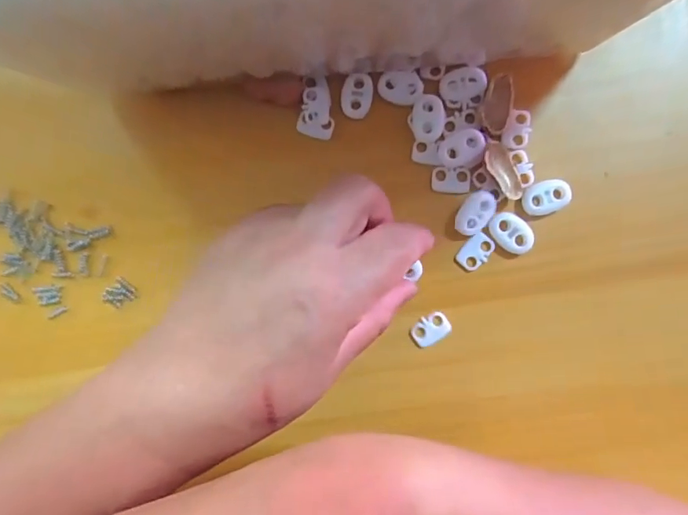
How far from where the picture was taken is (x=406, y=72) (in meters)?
0.224

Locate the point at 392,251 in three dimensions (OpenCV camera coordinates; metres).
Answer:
(0.019, -0.002, 0.178)

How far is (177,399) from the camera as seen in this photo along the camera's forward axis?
0.535ft

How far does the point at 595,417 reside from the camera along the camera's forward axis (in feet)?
0.746

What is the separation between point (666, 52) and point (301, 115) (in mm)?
179

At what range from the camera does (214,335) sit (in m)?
0.164

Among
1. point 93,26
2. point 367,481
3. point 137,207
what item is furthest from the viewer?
point 137,207

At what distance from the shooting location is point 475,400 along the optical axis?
22.6cm

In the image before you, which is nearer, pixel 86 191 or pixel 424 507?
pixel 424 507

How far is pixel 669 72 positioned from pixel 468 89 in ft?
0.315

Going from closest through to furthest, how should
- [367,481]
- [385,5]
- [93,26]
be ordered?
[367,481], [93,26], [385,5]

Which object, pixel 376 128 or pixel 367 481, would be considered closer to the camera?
pixel 367 481

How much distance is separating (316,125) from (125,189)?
10.6 cm

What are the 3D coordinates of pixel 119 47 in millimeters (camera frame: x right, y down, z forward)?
(-91, -85, 188)

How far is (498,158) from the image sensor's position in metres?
0.220

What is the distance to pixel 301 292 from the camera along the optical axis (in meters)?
0.158

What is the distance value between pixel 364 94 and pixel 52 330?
20.4 centimetres

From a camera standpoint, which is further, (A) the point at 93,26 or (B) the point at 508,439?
(B) the point at 508,439

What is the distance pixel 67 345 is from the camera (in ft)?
0.808

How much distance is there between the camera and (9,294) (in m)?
0.247

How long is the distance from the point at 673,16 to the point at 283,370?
244 mm

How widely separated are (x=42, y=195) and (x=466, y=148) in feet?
0.725

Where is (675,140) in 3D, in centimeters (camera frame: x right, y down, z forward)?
(15.8, -5.5, 22.0)
